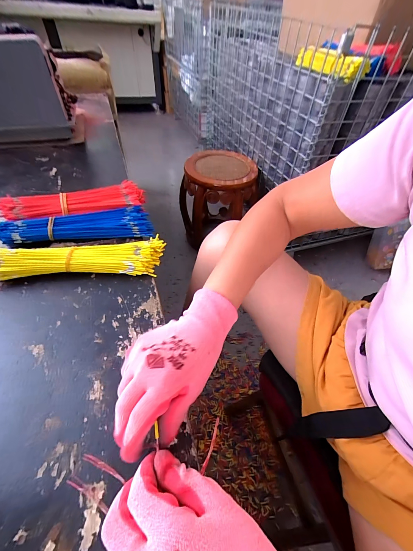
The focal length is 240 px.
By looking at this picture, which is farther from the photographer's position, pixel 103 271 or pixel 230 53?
pixel 230 53

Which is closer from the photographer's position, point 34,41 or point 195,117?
point 34,41

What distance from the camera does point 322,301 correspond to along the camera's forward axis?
41.1 cm

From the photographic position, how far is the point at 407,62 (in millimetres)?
717

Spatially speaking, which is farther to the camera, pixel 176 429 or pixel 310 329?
pixel 310 329

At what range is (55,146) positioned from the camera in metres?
0.69

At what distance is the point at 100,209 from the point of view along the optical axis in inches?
18.94

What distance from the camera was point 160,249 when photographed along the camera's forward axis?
43.2cm

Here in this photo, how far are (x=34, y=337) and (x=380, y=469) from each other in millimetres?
458

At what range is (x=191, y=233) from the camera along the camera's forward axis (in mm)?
1280

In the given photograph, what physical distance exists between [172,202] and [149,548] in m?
1.53

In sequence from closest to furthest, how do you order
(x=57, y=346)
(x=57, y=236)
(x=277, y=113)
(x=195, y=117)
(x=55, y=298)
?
(x=57, y=346) → (x=55, y=298) → (x=57, y=236) → (x=277, y=113) → (x=195, y=117)

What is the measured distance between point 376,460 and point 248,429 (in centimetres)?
54.0

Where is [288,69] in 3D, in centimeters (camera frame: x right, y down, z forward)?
(26.4, -64.6, 80.8)

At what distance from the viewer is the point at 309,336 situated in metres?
0.40

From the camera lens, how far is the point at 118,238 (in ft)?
1.51

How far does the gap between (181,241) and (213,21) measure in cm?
97.1

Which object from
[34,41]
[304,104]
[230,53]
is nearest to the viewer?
[34,41]

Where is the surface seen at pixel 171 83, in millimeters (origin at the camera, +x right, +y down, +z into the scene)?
(-289, -1616, 2200)

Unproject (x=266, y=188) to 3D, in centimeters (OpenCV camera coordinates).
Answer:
(26.2, -36.7, 106.7)

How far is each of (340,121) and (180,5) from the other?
1.74 m

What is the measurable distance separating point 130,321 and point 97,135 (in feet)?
2.22

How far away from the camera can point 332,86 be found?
0.68 m
